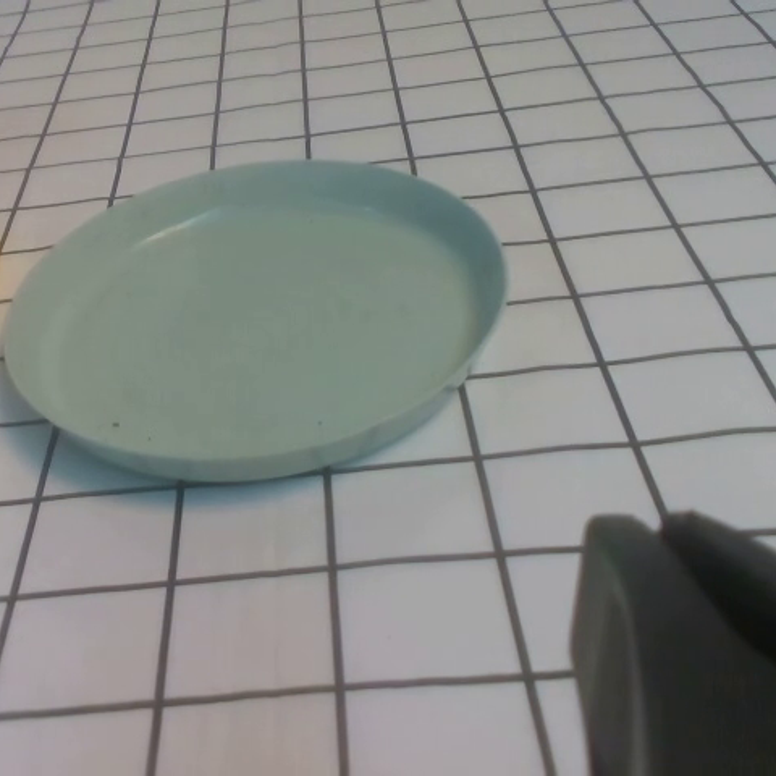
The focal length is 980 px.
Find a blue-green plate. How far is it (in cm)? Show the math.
Location: (256, 316)
Endpoints: (5, 358), (506, 286)
Span in the image = √((506 − 5)² + (358 − 286)²) = 506 px
True span ≈ 19.2 cm
Depth = focal length × true span / span in the image = 980 × 19.2 / 506 = 37.2 cm
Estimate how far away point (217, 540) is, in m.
0.318
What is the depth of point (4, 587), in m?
0.314
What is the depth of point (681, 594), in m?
0.095
